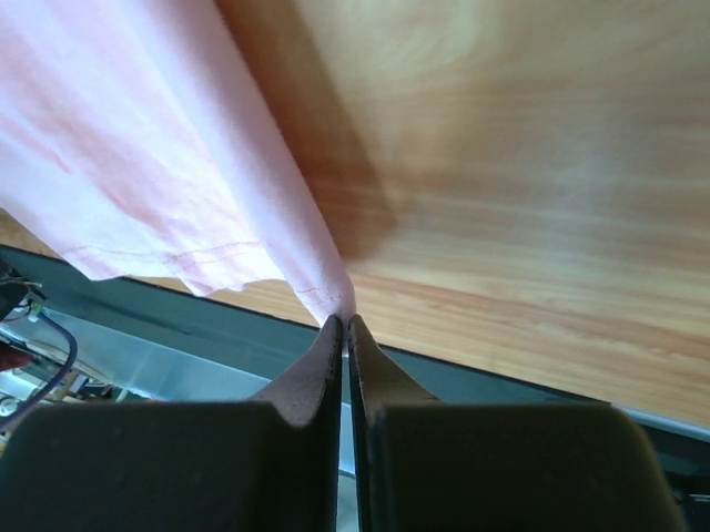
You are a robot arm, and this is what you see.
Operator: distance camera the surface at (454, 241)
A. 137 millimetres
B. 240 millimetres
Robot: A
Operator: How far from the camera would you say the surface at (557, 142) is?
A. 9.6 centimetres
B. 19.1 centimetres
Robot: A
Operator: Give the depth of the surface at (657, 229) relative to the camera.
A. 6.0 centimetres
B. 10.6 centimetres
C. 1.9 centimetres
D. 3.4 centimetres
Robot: B
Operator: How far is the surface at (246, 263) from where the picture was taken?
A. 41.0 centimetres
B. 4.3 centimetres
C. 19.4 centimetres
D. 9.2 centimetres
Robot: C
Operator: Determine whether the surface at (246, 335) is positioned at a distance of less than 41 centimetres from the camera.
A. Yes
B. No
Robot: A
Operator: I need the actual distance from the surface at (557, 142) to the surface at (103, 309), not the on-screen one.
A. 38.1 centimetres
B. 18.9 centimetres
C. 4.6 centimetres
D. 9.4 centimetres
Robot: A
